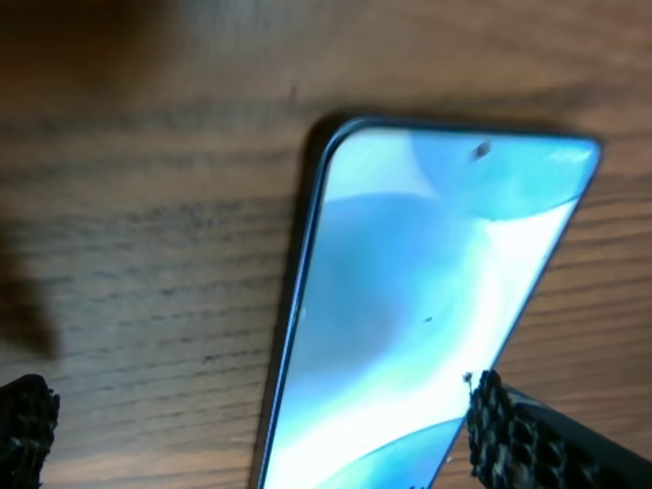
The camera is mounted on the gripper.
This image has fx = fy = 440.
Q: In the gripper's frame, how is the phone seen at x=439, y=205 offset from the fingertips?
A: 40 millimetres right; 36 millimetres up; 24 millimetres forward.
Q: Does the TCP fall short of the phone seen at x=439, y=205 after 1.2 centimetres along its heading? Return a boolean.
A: True
